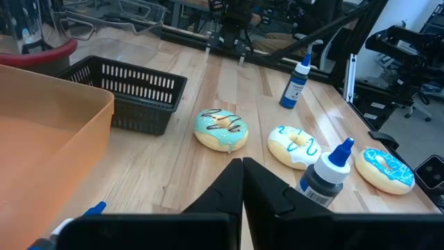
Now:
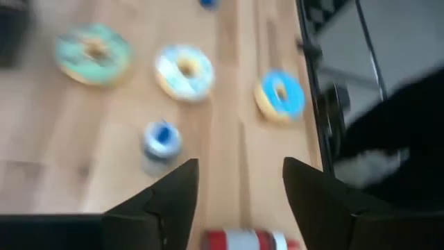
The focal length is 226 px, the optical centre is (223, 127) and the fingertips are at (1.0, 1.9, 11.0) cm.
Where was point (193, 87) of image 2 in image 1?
[307, 152]
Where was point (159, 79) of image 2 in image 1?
[275, 148]
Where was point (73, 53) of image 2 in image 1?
[210, 123]
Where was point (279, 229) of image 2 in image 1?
out of view
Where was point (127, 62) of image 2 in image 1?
[248, 133]
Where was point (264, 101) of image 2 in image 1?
[371, 169]
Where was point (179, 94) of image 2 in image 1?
[296, 158]
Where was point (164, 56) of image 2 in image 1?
[277, 130]
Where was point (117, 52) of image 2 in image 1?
[241, 124]
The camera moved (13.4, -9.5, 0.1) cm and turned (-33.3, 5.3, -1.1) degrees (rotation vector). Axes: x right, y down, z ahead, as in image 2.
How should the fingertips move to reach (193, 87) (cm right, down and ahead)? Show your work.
In image 1: (307, 152)
Lens distortion: small
Without the rotation = (307, 152) rotated by (33.3, -5.3, 1.1) degrees = (292, 15)
Disparity in x = 292 - 193 = 99 px
Pixels from centre = 292 - 223 = 69 px
Depth = (focal length · move right - pixels from centre · move ahead) / disparity = (226 · 13.4 - 69 · 0.1) / 99 = (3028.4 - 6.9) / 99 = 3021.5 / 99 = 30.5 cm
Right of the camera = (x - centre x) · depth / focal length = (193 - 223) · 30.5 / 226 = -4.0 cm
Down from the camera = (y - centre y) · depth / focal length = (87 - 127) · 30.5 / 226 = -5.4 cm
From the fingertips = (right, down, depth) - fingertips = (-4.0, -5.4, 30.5) - (1.0, 1.9, 11.0) = (-5.0, -7.3, 19.5) cm
Between the fingers? no
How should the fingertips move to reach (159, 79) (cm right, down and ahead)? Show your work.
In image 1: (275, 148)
Lens distortion: small
Without the rotation = (275, 148) rotated by (33.3, -5.3, 1.1) degrees = (259, 9)
Disparity in x = 259 - 159 = 100 px
Pixels from centre = 259 - 223 = 36 px
Depth = (focal length · move right - pixels from centre · move ahead) / disparity = (226 · 13.4 - 36 · 0.1) / 100 = (3028.4 - 3.6) / 100 = 3024.8 / 100 = 30.2 cm
Right of the camera = (x - centre x) · depth / focal length = (159 - 223) · 30.2 / 226 = -8.6 cm
Down from the camera = (y - centre y) · depth / focal length = (79 - 127) · 30.2 / 226 = -6.4 cm
From the fingertips = (right, down, depth) - fingertips = (-8.6, -6.4, 30.2) - (1.0, 1.9, 11.0) = (-9.6, -8.3, 19.2) cm
Between the fingers? no
